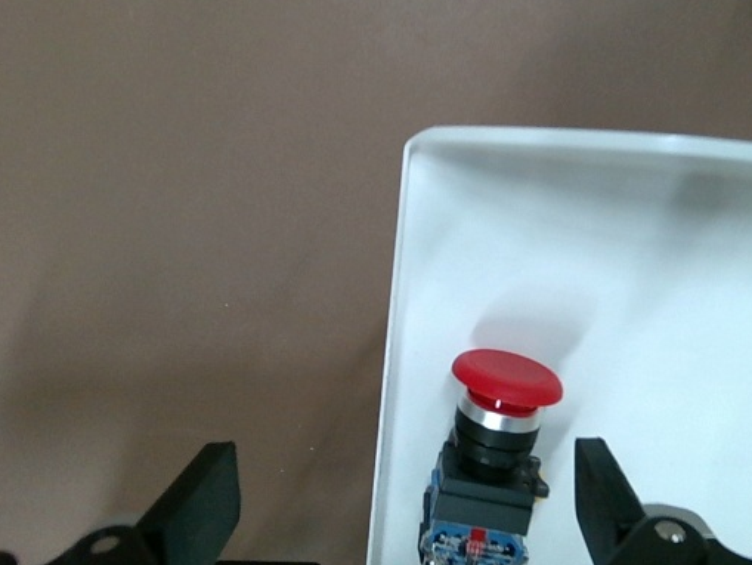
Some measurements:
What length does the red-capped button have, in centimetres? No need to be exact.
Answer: About 4cm.
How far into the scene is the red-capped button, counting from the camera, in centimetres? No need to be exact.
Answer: It's roughly 20cm from the lens.
